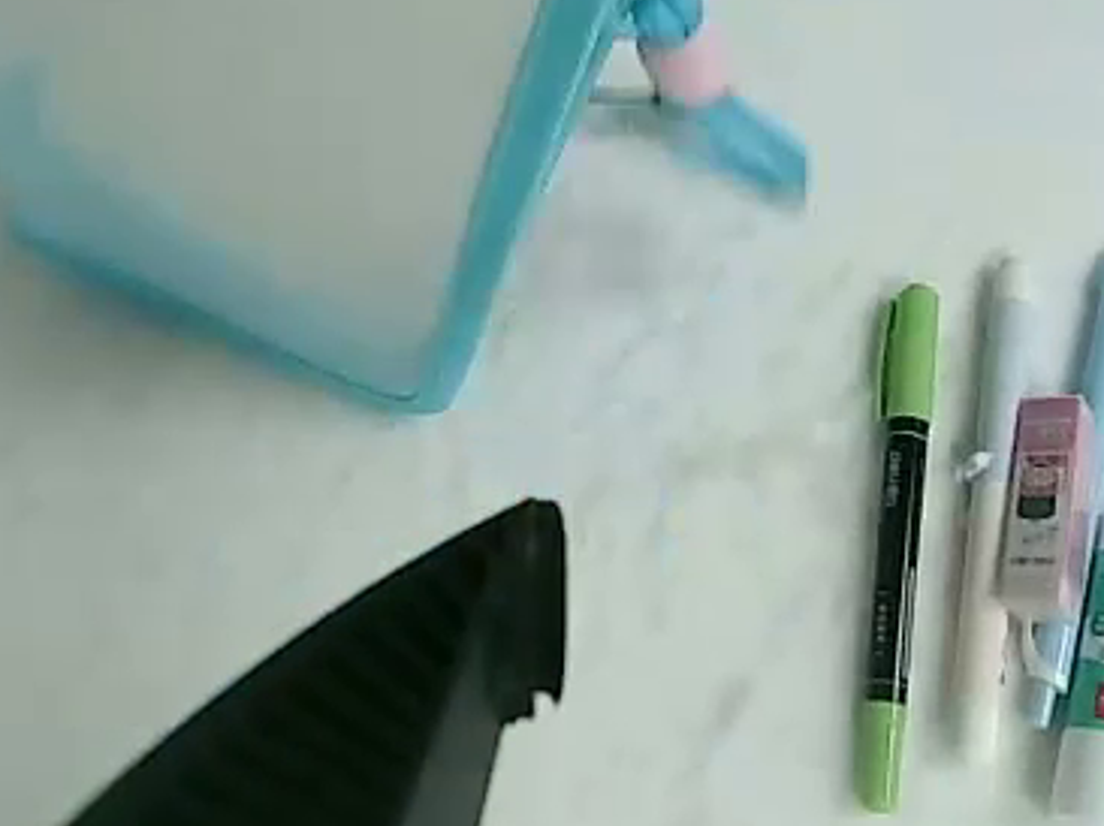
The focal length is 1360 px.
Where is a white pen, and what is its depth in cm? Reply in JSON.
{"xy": [1005, 339], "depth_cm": 39.7}
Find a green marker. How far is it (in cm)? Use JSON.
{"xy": [909, 330], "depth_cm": 38.9}
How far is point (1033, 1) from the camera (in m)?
0.452
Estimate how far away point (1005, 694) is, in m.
0.355
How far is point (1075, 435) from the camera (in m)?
0.374
